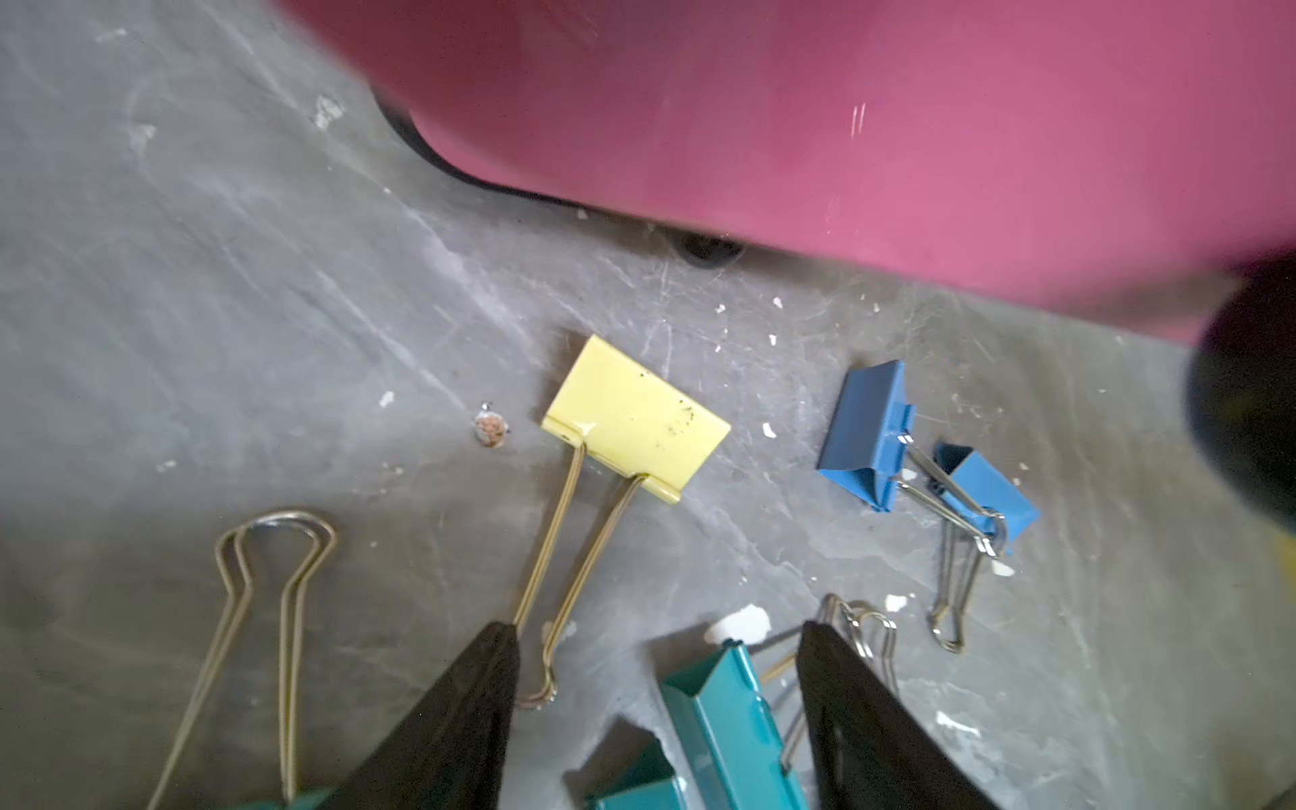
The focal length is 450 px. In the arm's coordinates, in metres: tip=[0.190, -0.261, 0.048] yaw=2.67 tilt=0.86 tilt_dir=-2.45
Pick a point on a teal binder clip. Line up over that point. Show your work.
Teal binder clip: pixel (717, 707)
Going straight down, the gripper lands at: (585, 617)
Offset right in the picture ≈ 0.036 m
Offset up in the picture ≈ -0.023 m
Picture right, in the arm's axes = (cos(yaw), sin(yaw)) = (cos(2.67), sin(2.67)) = (-0.891, 0.454)
Picture up, in the arm's axes = (-sin(yaw), cos(yaw)) = (-0.454, -0.891)
Move = offset right × picture right + offset up × picture up = 0.036 × (-0.891, 0.454) + (-0.023) × (-0.454, -0.891) = (-0.022, 0.037) m
New position = tip + move = (0.190, -0.261) + (-0.022, 0.037) = (0.168, -0.224) m
Distance to move = √((-0.022)² + 0.037²) = 0.043 m
Lined up already (within 0.02 m)? 0.043 ≥ 0.02, so no
